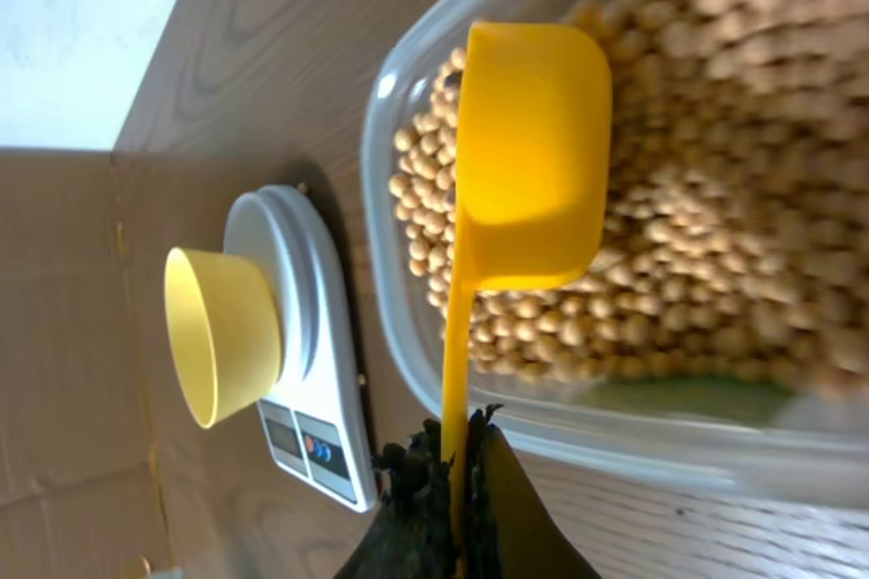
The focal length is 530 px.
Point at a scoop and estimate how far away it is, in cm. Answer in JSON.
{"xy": [532, 164], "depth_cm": 11.2}
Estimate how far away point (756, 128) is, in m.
0.112
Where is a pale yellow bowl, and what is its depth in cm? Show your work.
Location: (222, 317)
Opposite edges: (208, 253), (239, 409)
Size in pixels = √((239 − 208)² + (409 − 253)²) = 159 px
Actual size ≈ 9.9 cm
Depth = focal length × actual size ÷ size in pixels = 530 × 9.9 ÷ 159 = 33.0 cm
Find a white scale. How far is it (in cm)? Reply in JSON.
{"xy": [276, 232], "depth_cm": 32.5}
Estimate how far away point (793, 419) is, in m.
0.096
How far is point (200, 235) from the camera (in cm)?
59.5
